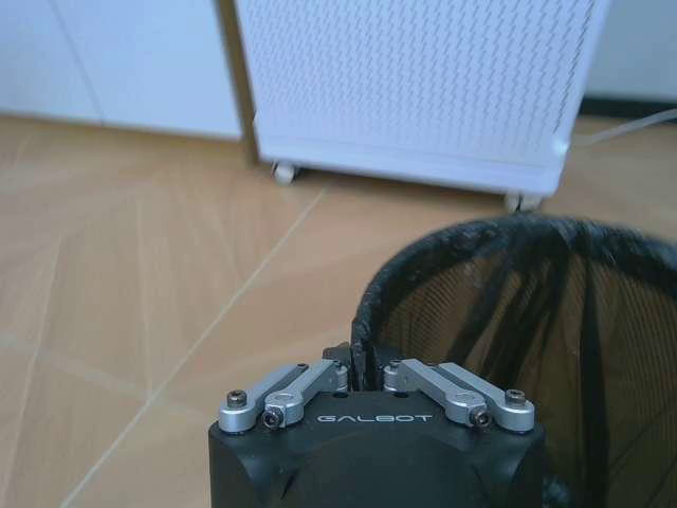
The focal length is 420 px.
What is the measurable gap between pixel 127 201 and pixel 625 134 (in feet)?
3.732

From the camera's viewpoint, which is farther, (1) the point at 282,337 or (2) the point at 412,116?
(2) the point at 412,116

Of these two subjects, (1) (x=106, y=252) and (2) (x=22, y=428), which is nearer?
(2) (x=22, y=428)

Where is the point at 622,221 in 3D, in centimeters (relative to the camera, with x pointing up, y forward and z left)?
(6.8, 71.7, -49.0)

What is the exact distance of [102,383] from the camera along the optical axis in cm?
51.7

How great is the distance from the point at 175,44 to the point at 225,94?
13.0 centimetres

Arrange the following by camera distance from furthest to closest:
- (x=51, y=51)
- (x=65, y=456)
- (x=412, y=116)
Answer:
(x=51, y=51), (x=412, y=116), (x=65, y=456)

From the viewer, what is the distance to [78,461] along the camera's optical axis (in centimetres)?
44.0

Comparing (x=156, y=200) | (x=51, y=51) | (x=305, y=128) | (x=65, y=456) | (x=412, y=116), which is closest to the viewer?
(x=65, y=456)

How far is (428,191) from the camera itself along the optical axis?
2.736 feet

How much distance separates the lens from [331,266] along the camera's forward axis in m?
0.667

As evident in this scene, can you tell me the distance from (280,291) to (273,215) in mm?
215

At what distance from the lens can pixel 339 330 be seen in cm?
56.0

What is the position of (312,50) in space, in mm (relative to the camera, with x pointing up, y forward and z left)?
(347, 686, 45)

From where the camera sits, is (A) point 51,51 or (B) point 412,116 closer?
(B) point 412,116

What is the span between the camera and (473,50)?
0.601 metres

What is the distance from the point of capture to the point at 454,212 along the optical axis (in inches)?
30.25

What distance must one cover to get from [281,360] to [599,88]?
102.7cm

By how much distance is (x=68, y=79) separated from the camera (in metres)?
0.974

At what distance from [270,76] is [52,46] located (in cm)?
57.0

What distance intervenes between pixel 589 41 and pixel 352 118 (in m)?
0.361

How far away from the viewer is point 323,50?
0.679 m

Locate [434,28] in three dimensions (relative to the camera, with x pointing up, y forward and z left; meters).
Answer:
(0.338, 0.601, -0.137)
